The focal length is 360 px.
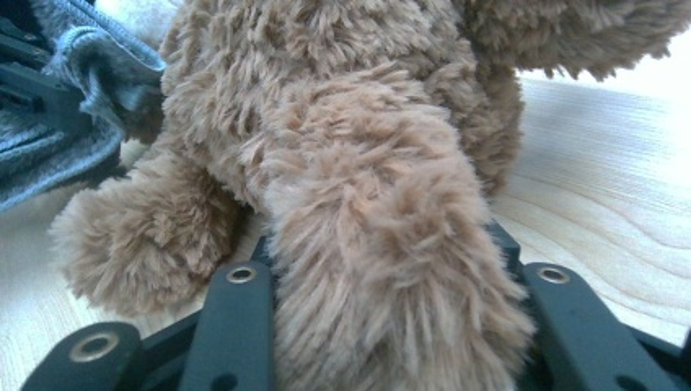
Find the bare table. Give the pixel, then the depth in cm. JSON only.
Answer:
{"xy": [602, 202], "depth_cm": 13.8}

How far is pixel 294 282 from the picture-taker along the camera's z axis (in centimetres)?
6.7

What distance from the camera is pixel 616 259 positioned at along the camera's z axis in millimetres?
121

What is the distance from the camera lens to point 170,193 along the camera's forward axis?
12.9 cm

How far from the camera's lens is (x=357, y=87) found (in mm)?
82

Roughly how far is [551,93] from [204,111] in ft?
0.601

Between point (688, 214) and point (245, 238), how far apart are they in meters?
0.178

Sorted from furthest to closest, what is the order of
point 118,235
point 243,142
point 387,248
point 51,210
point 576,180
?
1. point 51,210
2. point 576,180
3. point 118,235
4. point 243,142
5. point 387,248

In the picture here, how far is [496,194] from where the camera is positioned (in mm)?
149

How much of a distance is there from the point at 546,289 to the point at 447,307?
0.079ft

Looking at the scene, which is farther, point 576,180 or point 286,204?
point 576,180

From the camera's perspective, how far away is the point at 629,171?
0.145 m

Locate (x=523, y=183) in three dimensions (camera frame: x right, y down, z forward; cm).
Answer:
(7.9, -0.5, 15.6)

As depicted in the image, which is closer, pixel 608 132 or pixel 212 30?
pixel 212 30

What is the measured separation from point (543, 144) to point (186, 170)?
160 mm

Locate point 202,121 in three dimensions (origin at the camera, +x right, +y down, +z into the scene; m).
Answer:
(-0.041, -0.021, 0.101)

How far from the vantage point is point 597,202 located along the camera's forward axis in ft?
0.455

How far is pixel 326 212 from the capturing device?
0.069m
